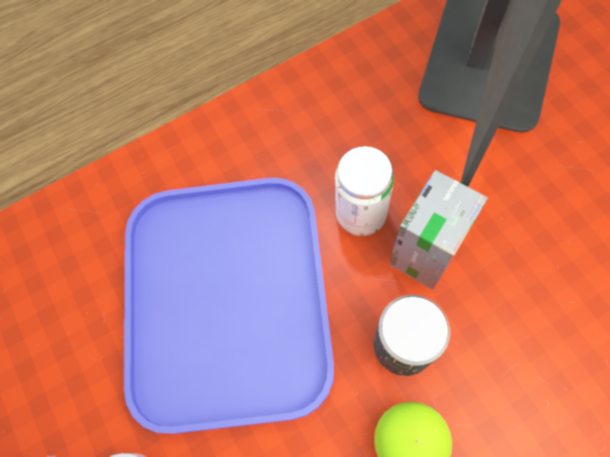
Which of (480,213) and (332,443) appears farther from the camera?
(480,213)

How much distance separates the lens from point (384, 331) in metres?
0.587

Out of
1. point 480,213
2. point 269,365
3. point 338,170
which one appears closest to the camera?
point 338,170

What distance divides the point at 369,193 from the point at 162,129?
35.6 cm

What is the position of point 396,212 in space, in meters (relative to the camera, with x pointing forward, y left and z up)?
(0.752, -0.121, 0.021)

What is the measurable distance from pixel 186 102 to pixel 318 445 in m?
1.500

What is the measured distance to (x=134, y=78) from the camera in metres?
1.970

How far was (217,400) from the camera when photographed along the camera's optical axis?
67.6cm

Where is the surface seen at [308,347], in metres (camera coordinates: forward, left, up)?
(0.693, -0.004, -0.146)

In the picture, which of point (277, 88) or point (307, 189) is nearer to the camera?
point (307, 189)

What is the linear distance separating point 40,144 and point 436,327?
5.611 feet

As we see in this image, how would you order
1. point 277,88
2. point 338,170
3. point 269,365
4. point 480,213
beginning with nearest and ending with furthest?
point 338,170 → point 269,365 → point 480,213 → point 277,88

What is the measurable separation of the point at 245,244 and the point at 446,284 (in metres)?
0.264

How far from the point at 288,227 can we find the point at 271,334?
0.473ft

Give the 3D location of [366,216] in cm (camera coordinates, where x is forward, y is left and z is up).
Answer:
(67.4, -7.3, 1.4)

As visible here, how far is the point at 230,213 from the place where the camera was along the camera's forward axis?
0.762m

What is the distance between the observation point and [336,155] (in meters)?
0.787

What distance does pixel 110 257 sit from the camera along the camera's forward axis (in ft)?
2.471

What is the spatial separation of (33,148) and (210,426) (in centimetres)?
156.0

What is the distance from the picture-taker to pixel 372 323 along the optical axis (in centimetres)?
70.1

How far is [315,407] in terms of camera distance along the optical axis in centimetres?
65.3

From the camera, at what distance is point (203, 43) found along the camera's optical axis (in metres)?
2.007

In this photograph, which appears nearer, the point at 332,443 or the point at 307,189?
the point at 332,443
